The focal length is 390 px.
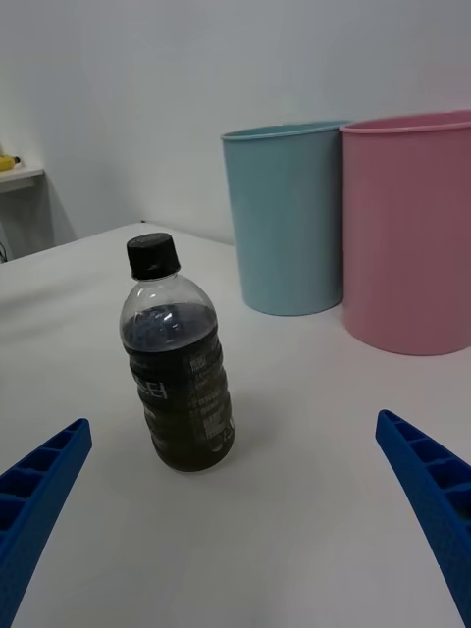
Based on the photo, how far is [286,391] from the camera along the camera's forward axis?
0.38 meters

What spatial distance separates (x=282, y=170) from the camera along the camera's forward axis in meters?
0.42

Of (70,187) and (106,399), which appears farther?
(70,187)

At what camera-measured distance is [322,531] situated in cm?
25.5

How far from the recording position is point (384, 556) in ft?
0.77

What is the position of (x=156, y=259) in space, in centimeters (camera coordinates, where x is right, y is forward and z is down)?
(-4.6, 23.9, -3.6)

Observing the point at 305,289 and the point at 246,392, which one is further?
the point at 305,289

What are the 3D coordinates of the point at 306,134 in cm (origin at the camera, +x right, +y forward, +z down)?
(7.8, 39.9, -19.0)

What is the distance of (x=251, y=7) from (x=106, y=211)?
0.79 meters

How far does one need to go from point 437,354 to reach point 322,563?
0.844 ft

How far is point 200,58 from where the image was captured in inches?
25.92

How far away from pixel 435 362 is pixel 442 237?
0.424 ft

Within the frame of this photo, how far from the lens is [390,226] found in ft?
1.17

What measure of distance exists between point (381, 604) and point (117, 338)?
0.40 m

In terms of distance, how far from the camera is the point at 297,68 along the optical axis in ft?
1.74

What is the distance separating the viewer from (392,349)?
41.4cm

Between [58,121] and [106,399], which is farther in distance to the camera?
[58,121]

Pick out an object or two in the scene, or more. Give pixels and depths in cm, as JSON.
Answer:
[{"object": "bottle", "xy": [177, 355], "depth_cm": 25.1}]
